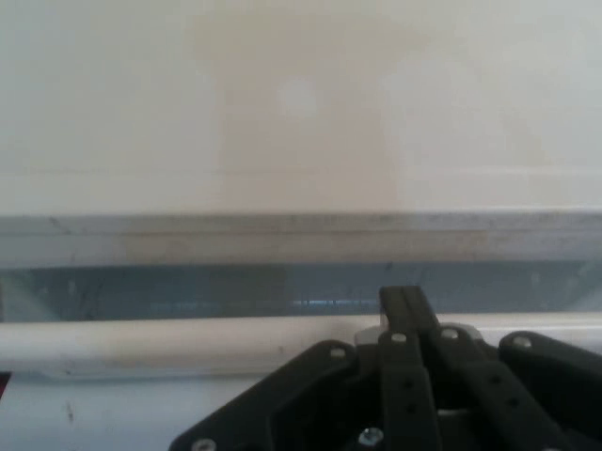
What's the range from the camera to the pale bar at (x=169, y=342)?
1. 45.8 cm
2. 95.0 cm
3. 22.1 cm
3
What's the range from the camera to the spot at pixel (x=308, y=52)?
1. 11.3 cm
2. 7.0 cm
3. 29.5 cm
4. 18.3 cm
3
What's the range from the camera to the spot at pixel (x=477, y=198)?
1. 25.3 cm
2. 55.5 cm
1
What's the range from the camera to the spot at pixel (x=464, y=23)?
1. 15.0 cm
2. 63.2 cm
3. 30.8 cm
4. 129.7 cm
3
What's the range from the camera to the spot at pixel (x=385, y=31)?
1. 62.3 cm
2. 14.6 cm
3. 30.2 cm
3
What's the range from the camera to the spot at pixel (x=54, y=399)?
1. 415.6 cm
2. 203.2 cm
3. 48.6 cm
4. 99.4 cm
3
